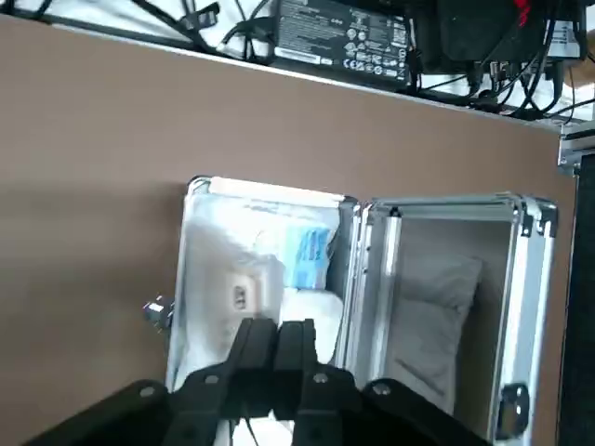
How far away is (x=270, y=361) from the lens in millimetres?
117

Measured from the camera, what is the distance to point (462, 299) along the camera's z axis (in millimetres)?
258

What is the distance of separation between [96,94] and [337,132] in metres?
0.28

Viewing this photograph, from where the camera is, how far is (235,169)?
1.399 feet

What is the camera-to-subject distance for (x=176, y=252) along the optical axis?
1.338ft

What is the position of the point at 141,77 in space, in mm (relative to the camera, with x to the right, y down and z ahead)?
(-174, -164, 393)

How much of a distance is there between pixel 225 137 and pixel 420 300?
0.918 ft

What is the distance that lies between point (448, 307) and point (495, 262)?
0.165ft

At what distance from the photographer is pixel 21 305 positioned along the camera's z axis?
364 mm

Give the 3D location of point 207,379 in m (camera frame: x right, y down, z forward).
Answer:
(-0.027, 0.044, 0.104)

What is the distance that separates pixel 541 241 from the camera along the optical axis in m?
0.20

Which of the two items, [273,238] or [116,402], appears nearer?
[116,402]

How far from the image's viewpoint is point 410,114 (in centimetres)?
49.7

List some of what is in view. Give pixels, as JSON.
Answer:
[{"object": "medicine box", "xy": [244, 290]}]

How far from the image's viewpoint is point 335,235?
14.38 inches

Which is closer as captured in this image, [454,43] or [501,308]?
[501,308]

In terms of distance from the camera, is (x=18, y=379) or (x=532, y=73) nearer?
(x=18, y=379)

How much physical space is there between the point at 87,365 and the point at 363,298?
0.995ft
